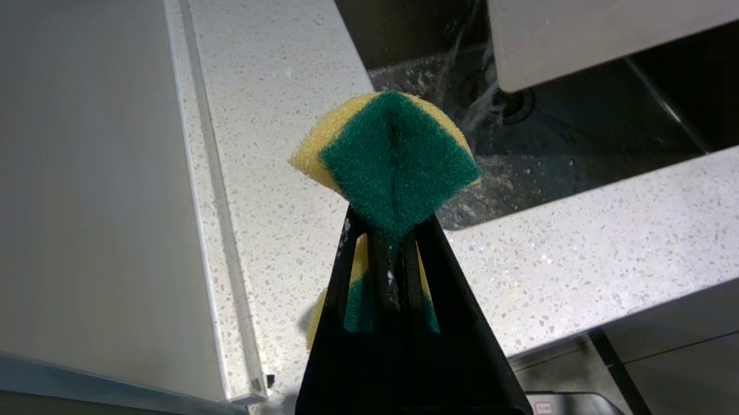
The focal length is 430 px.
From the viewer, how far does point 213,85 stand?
420mm

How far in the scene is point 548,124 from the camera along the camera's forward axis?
68.9cm

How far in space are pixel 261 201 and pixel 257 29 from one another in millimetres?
219

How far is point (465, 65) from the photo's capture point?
2.431 feet

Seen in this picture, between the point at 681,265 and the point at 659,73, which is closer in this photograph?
the point at 681,265

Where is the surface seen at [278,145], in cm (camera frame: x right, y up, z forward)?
(-8.2, 5.5, 38.1)

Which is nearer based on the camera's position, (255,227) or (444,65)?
(255,227)

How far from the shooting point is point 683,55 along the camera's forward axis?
674 mm

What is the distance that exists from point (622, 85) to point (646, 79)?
0.123ft

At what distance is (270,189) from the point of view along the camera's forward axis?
35.8 cm

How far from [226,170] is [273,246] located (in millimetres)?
88

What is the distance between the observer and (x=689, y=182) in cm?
36.1

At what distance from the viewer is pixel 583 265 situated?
12.83 inches

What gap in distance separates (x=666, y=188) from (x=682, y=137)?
1.315 ft

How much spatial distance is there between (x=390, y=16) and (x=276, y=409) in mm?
567

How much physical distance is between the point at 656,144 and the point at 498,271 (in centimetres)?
50.4

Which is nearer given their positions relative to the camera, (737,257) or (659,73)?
(737,257)

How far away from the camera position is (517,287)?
31.7 centimetres

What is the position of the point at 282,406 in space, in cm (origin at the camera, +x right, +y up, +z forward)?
(-5.9, -13.3, 27.8)

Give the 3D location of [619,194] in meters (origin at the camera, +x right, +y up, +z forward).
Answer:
(0.203, 0.010, 0.356)

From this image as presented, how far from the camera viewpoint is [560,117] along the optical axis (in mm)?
697
